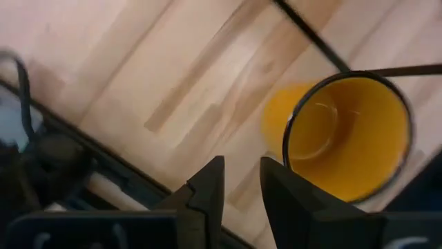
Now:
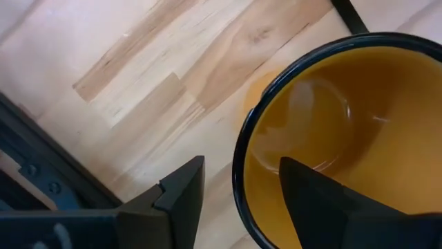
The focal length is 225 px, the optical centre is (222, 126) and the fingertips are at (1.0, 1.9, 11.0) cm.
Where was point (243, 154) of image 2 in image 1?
[287, 149]
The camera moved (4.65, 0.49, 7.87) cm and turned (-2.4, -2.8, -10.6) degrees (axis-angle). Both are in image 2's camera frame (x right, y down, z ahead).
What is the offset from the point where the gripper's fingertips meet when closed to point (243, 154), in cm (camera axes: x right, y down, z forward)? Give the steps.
In image 1: (287, 149)
Lens distortion: small
With the camera's turn undone = (287, 149) rotated by (2.4, 2.8, 10.6) degrees = (294, 153)
Parallax in x = 294 - 243 = 51 px
Pixels from centre = 294 - 222 = 72 px
Depth = (focal length * move right - pixels from centre * move ahead) / parallax = (225 * 4.65 - 72 * 7.87) / 51 = (1046.25 - 566.64) / 51 = 479.61 / 51 = 9.4 cm
Right of the camera = (x - centre x) * depth / focal length = (243 - 222) * 9.4 / 225 = 0.9 cm
Down from the camera = (y - centre y) * depth / focal length = (154 - 126) * 9.4 / 225 = 1.2 cm
Offset = (right, down, depth) - fingertips = (0.9, 1.2, 9.4) - (1.0, 1.9, 11.0) = (-0.1, -0.7, -1.6) cm
If I closed now, would that point be between the fingertips? maybe
